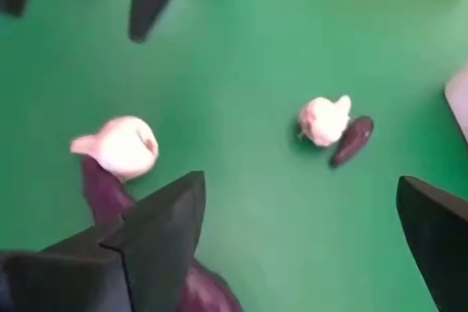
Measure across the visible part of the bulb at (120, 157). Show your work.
Actual size ≈ 4.4 cm
Edge pixels: (103, 126), (132, 179)
Size in the image = √((132 - 103)² + (179 - 126)²) = 60 px
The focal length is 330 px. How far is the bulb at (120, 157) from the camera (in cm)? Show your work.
Depth = focal length × actual size / size in the image = 330 × 4.4 / 60 = 24.2 cm
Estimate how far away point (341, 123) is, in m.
0.291
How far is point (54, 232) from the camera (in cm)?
23.2
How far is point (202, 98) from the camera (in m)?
0.304
